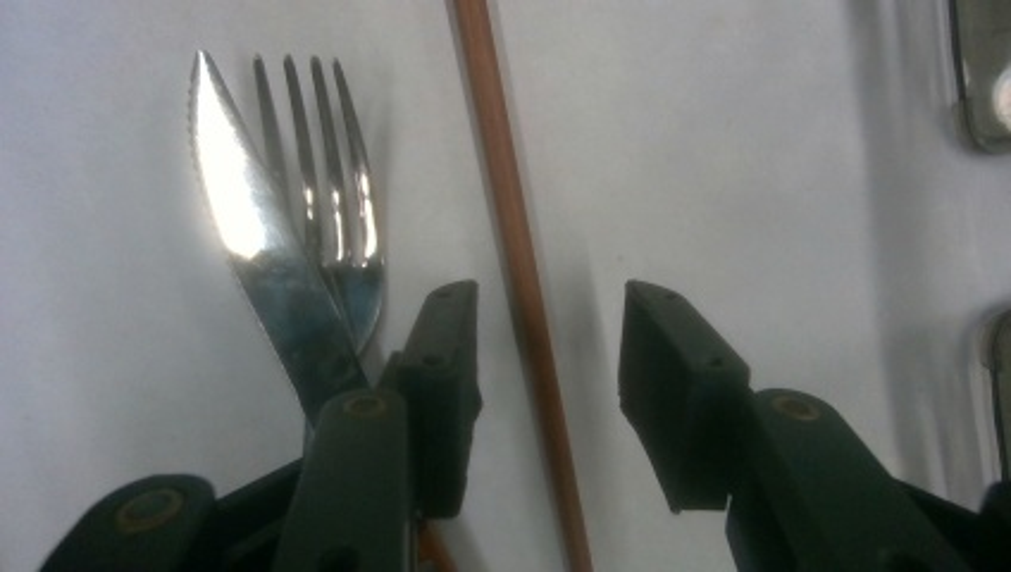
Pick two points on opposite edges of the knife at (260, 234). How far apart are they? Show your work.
Physical size ≈ 1.3 cm
Opposite edges: (227, 250), (290, 221)
Apparent size = √((290 − 227)² + (250 − 221)²) = 69 px
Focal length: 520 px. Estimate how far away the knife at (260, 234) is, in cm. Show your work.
Distance from the camera = focal length × physical size / apparent size = 520 × 1.3 / 69 = 9.8 cm
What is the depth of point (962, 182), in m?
0.128
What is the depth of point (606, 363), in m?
0.125
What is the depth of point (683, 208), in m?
0.123
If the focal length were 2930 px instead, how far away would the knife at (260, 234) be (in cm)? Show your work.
Distance from the camera = focal length × physical size / apparent size = 2930 × 1.3 / 69 = 55.2 cm
